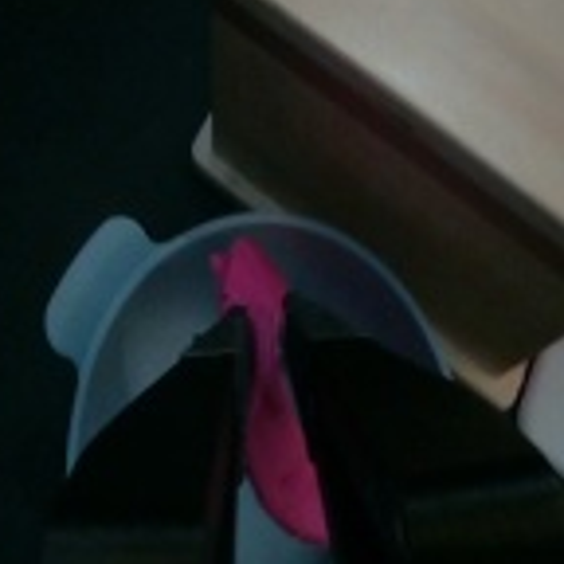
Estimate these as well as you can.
Input: Could you estimate how far the surface at 52,193 is from the camera? A rough figure will do.
Output: That's 26 cm.
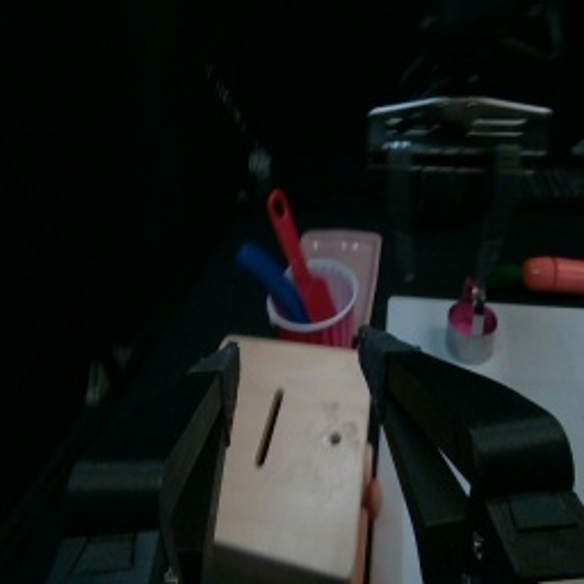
Input: Could you estimate how far the surface at 455,557 is from the camera? A rough figure will do.
Output: That's 9 cm.
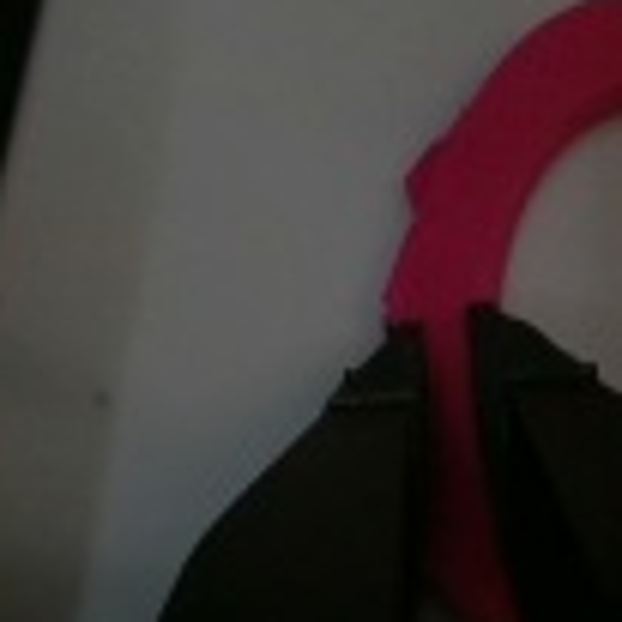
Input: Could you estimate how far the surface at 443,87 is from the camera? A rough figure will do.
Output: That's 16 cm.
